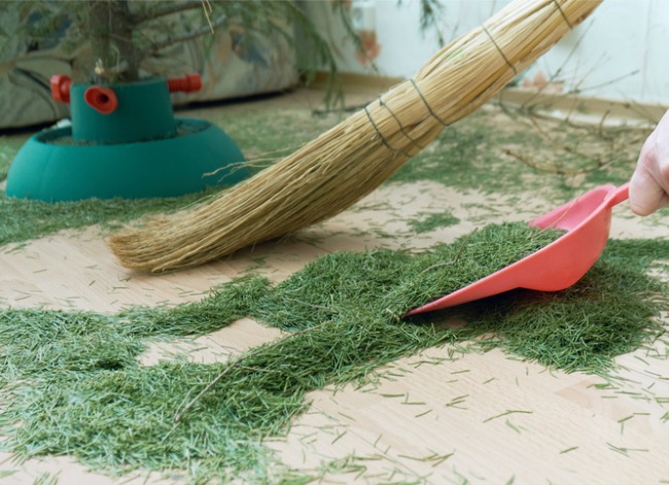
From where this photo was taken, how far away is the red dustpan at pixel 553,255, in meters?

1.103 m

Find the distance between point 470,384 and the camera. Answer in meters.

1.023 m

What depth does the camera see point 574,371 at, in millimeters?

1036 mm

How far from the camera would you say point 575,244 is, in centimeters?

110.8 cm

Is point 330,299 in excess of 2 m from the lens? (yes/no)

no

